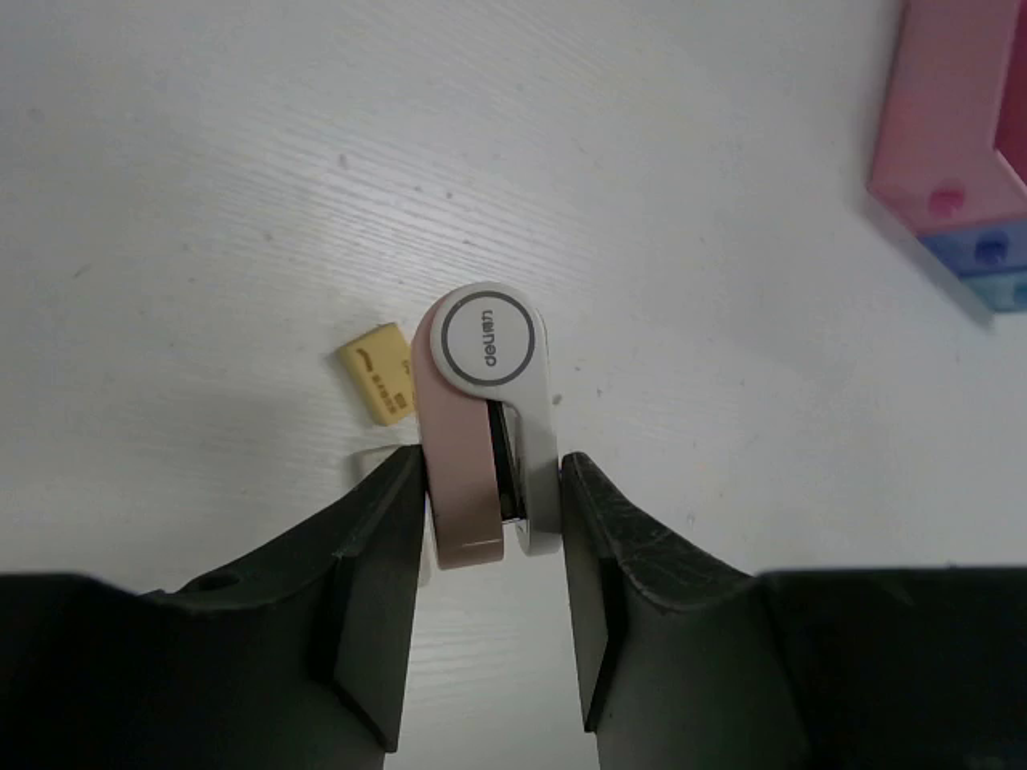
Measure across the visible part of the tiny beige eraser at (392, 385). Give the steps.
Physical span ≈ 3.3 cm
Endpoints: (365, 334), (408, 415)
Apparent span = sqrt((408 - 365)^2 + (415 - 334)^2) = 92 px
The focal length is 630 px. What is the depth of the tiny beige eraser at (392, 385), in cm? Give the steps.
Distance from the camera = focal length * physical span / apparent span = 630 * 3.3 / 92 = 22.6 cm
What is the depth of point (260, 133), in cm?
21.1
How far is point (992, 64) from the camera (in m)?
0.373
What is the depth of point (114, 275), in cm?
18.9
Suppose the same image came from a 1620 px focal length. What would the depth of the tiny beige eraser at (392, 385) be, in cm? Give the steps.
Distance from the camera = focal length * physical span / apparent span = 1620 * 3.3 / 92 = 58.1 cm
